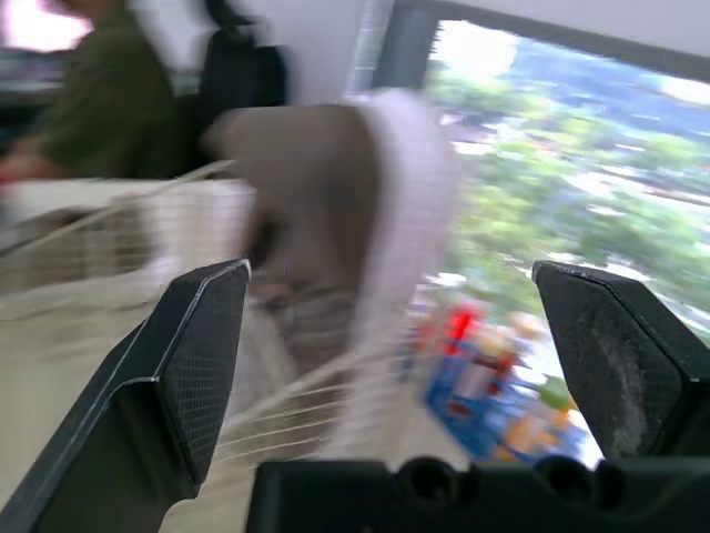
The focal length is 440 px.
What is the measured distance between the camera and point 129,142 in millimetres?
903

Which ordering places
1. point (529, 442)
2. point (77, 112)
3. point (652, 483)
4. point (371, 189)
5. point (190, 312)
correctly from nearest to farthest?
point (652, 483), point (190, 312), point (371, 189), point (529, 442), point (77, 112)

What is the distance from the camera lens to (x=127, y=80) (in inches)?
35.18

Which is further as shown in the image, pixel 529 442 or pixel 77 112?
pixel 77 112

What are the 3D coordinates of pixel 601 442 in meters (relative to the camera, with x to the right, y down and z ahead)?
(0.044, 0.031, 0.076)

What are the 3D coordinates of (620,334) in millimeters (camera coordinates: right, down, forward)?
(45, 11, 72)

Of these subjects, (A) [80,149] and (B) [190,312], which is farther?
(A) [80,149]

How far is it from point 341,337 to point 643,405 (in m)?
0.185

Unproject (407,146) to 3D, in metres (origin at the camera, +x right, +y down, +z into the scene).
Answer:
(0.025, -0.059, 0.208)

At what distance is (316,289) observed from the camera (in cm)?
24.0

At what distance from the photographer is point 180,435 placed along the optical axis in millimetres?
65

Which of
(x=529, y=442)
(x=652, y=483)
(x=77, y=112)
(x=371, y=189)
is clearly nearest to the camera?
(x=652, y=483)

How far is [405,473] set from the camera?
0.053 metres

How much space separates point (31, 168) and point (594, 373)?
105.8 centimetres

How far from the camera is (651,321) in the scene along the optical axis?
0.224 feet

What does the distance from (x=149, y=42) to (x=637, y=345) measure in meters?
1.089

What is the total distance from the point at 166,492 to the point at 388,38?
0.980 meters

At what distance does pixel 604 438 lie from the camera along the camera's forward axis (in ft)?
0.248

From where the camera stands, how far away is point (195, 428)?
2.74 inches

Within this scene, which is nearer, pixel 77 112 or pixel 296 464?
pixel 296 464

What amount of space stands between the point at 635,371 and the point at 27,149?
1086 millimetres

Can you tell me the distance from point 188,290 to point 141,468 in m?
0.029

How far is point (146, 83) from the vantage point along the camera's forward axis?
3.002ft
